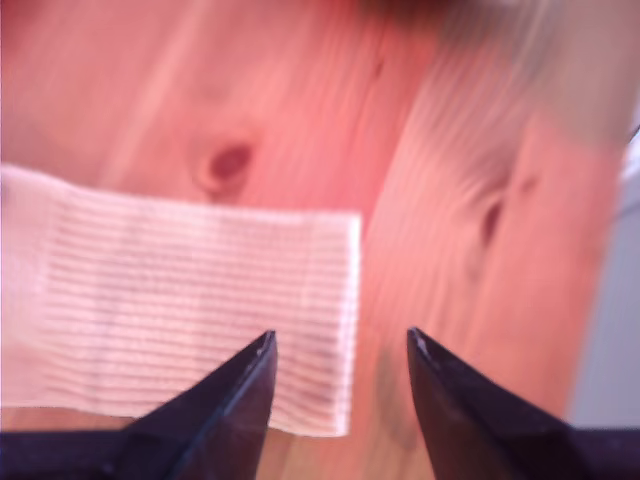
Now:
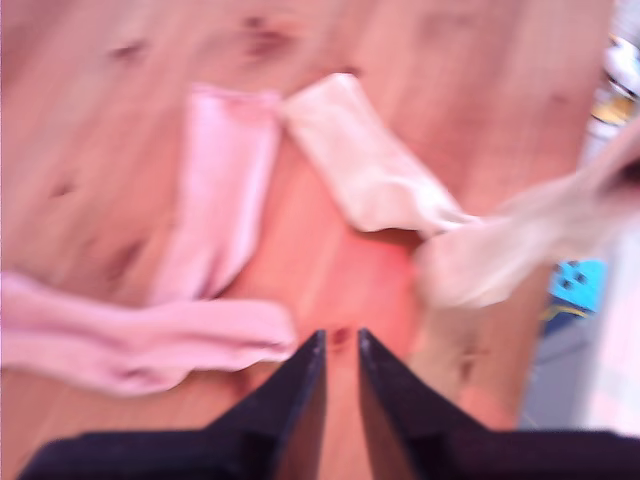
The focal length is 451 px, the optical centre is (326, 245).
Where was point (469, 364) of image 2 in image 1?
[498, 207]
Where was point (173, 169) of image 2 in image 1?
out of view
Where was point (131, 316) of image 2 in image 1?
out of view
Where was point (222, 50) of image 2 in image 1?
out of view
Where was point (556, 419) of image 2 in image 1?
out of view
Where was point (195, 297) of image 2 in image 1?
out of view
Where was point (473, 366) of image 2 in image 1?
[504, 210]
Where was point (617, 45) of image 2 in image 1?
out of view
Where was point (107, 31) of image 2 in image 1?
out of view
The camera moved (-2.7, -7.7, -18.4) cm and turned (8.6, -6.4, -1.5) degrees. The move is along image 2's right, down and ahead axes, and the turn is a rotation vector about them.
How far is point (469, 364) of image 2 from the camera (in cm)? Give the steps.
Same point in image 1: (498, 207)
Lens distortion: small
Without the rotation = (498, 207) rotated by (-8.6, 6.4, 1.5) degrees = (559, 280)
Parallax in x = 559 - 469 = 90 px
Pixels from centre = 559 - 326 = 233 px
Depth = (focal length * move right - pixels from centre * move ahead) / parallax = (451 * (-2.7) - 233 * (-18.4)) / 90 = (-1217.7 - (-4287.2)) / 90 = 3069.5 / 90 = 34.1 cm
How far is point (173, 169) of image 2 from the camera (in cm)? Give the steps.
Same point in image 1: out of view, so can't triangulate
Depth ~ 39.5 cm
